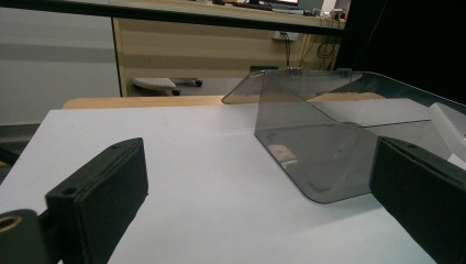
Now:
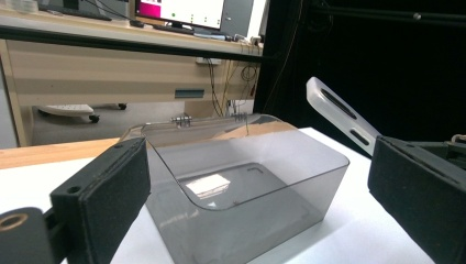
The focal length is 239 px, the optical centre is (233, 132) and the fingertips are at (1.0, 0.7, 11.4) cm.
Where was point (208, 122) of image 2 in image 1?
[317, 74]
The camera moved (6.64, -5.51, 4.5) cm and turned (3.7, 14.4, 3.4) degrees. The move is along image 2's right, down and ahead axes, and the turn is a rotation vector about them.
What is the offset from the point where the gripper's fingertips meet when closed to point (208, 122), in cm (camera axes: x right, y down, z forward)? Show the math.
Same point in image 1: (317, 74)
Lens distortion: small
Corrected for the turn = (317, 74) rotated by (-3.7, -14.4, -3.4) degrees = (250, 90)
Parallax in x = 250 − 208 = 42 px
Pixels from centre = 250 − 233 = 17 px
Depth = (focal length × move right − pixels from centre × move ahead) / parallax = (239 × 6.64 − 17 × 4.5) / 42 = (1586.96 − 76.5) / 42 = 1510.46 / 42 = 36.0 cm
Right of the camera = (x − centre x) × depth / focal length = (208 − 233) × 36.0 / 239 = -3.8 cm
Down from the camera = (y − centre y) × depth / focal length = (122 − 132) × 36.0 / 239 = -1.5 cm
From the fingertips = (right, down, depth) − fingertips = (-3.8, -1.5, 36.0) − (1.0, 0.7, 11.4) = (-4.8, -2.2, 24.6) cm
If I closed now, would that point be between the fingertips? no
